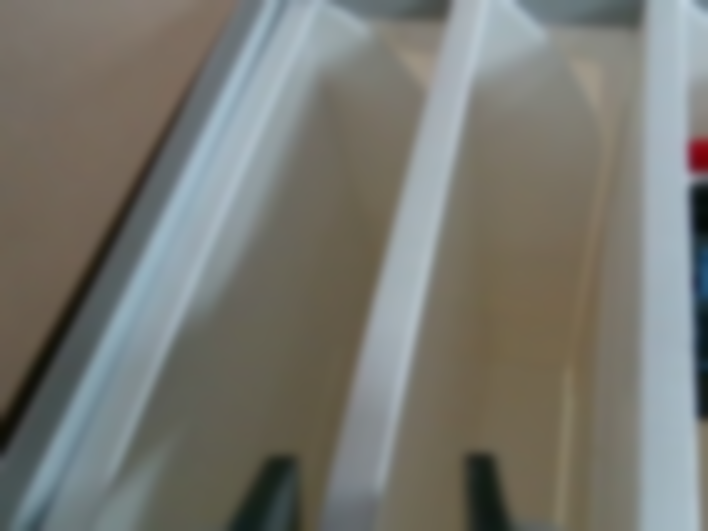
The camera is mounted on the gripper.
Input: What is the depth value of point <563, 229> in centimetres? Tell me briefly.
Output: 28.2 centimeters, roughly.
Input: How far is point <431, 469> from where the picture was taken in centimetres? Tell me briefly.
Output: Somewhere near 19.7 centimeters.
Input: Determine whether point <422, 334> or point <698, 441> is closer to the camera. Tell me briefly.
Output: point <422, 334>
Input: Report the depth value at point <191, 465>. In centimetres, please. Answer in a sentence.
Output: Point <191, 465> sits about 20.6 centimeters away.
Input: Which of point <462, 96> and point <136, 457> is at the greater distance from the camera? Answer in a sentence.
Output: Point <462, 96> is the more distant one.
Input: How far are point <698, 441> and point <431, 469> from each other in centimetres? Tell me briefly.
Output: Roughly 9.7 centimeters in a straight line.
